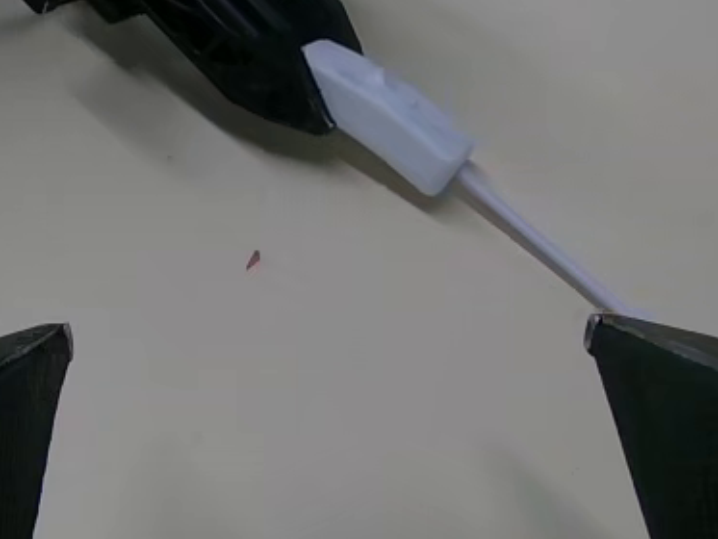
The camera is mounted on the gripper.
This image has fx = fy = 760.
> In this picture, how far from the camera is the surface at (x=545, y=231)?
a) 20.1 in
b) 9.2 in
b)
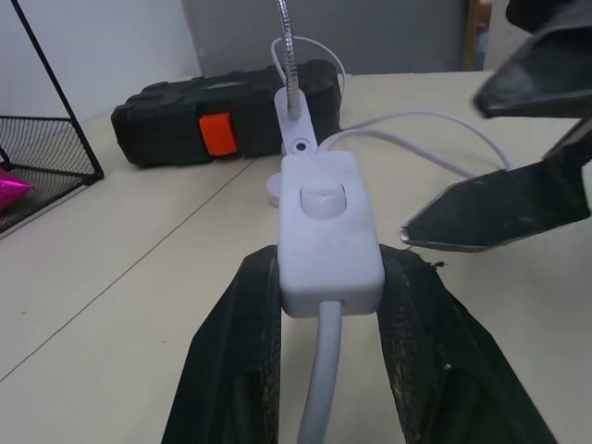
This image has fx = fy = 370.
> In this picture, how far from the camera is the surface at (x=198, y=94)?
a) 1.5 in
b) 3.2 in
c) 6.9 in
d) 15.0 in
d)
